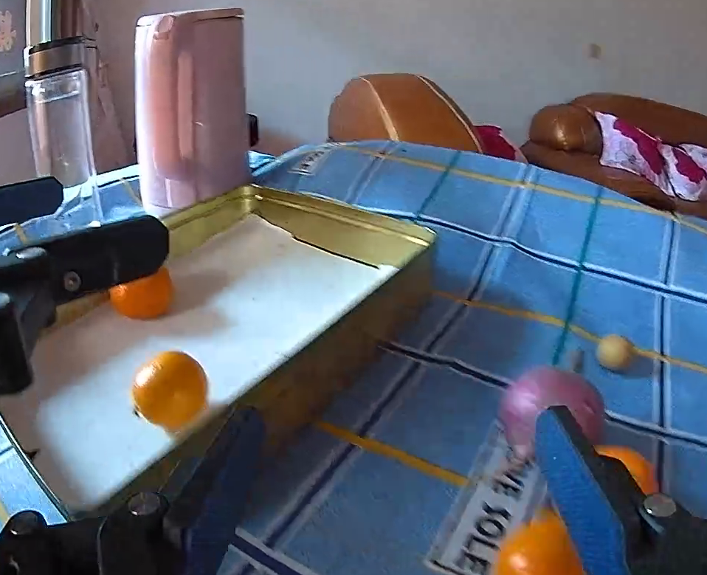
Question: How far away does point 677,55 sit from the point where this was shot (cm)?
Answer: 224.0

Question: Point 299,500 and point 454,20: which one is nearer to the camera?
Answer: point 299,500

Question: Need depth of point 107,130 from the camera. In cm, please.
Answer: 199.8

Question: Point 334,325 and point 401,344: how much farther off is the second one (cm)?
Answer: 6.8

